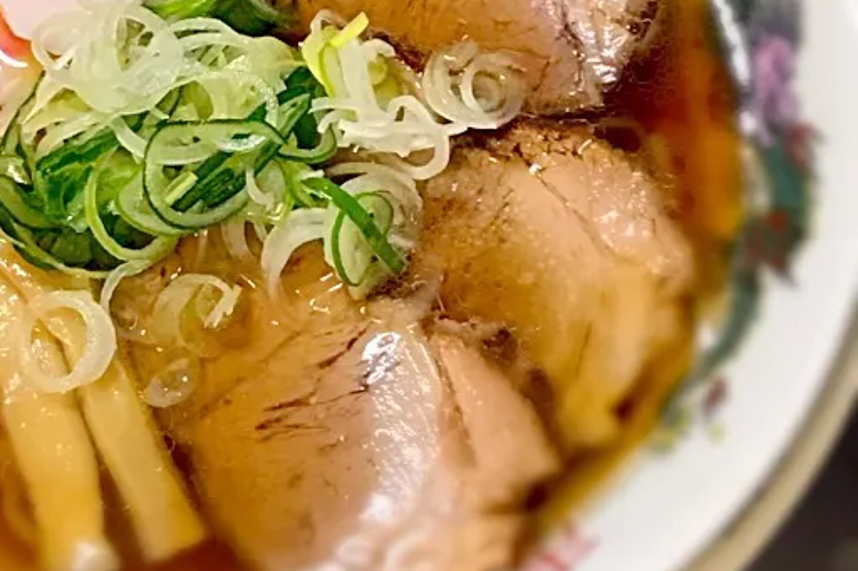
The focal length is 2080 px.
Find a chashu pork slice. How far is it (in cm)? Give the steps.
Position in the image: (361, 456)
Endpoints: (210, 359), (515, 553)
Size in the image = √((515 − 210)² + (553 − 359)²) = 361 px
Physical size ≈ 6.0 cm
Distance = focal length × physical size / size in the image = 2080 × 6.0 / 361 = 34.6 cm
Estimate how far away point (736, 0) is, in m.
0.360
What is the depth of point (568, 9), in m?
0.373
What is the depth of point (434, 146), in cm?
36.0
